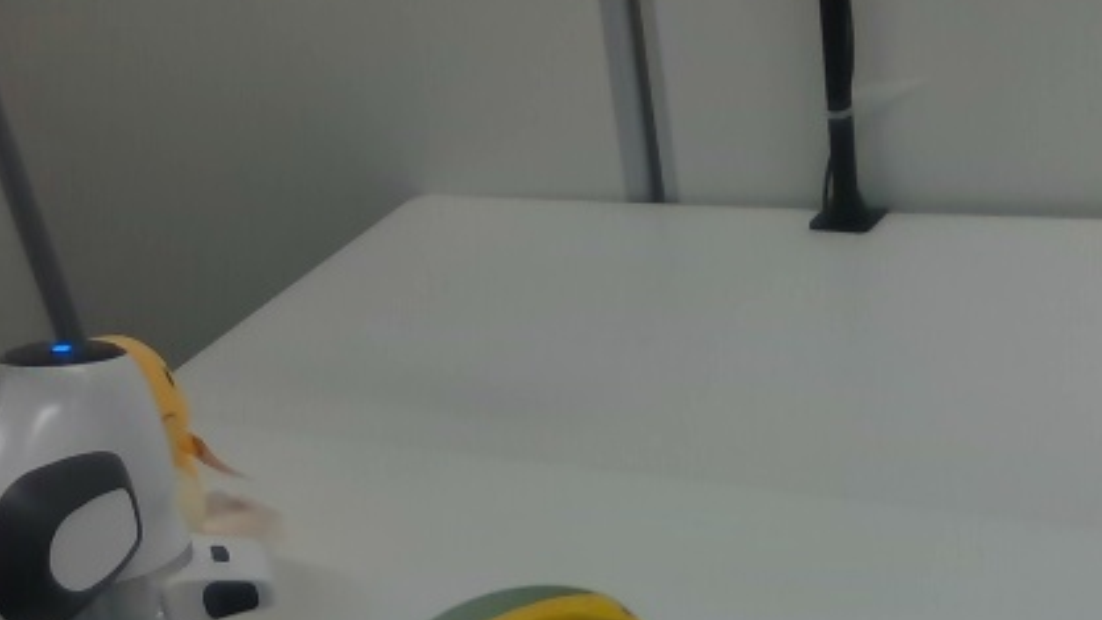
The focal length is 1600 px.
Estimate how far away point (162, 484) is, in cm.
92.9
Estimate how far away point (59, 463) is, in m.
0.85
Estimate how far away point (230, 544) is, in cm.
99.6
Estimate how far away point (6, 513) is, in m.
0.82
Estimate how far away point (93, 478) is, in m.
0.86
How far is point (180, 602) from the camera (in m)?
0.95
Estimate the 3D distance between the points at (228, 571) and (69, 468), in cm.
13.7
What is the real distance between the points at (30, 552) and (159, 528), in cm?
12.1
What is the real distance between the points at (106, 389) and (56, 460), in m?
0.06
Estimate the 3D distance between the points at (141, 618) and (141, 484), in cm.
8.3
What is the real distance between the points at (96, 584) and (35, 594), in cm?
3.6
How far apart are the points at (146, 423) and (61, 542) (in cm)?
10.7
